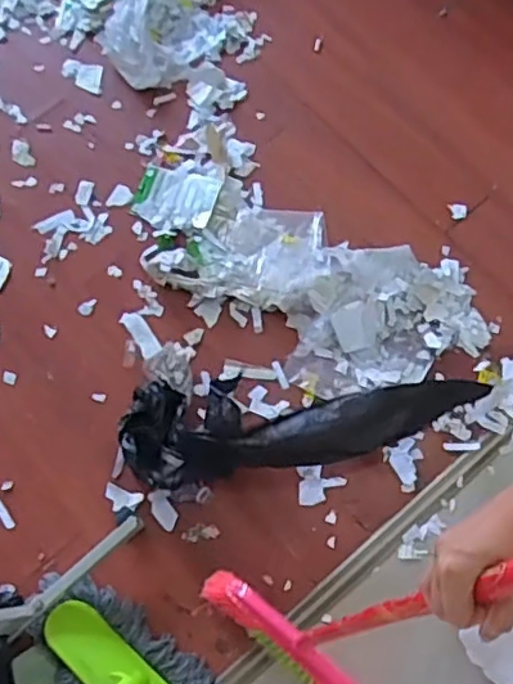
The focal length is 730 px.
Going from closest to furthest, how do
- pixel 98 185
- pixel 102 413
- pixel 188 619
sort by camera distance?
pixel 188 619, pixel 102 413, pixel 98 185

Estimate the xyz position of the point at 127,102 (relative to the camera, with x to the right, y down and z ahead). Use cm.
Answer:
(-26.7, -49.9, 152.9)

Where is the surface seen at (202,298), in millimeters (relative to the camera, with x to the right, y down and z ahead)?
(-101, -81, 1380)

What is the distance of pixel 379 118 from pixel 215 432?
2.395ft

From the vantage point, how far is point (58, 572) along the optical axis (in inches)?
48.98

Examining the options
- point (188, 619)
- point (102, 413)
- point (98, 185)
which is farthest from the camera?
point (98, 185)

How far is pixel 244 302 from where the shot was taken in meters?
1.369

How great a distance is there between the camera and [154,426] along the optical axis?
49.62 inches

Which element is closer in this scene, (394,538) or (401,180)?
(394,538)

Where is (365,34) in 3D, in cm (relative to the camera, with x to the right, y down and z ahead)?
(23.6, -66.2, 156.1)

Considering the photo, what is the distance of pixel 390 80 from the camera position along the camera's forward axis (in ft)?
4.943

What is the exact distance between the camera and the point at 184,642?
1.203 metres

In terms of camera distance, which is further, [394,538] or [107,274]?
[107,274]

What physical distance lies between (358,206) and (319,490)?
558mm

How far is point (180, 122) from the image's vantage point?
4.946ft

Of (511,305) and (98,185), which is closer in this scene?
(511,305)

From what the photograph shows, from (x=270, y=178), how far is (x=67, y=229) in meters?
0.417

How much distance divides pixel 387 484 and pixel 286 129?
2.403 feet

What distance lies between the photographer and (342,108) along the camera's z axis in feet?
4.860

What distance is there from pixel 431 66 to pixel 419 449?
0.803 metres

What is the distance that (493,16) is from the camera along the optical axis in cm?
151.3

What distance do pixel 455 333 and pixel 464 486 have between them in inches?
10.98

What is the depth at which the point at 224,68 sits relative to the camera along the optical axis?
61.18 inches
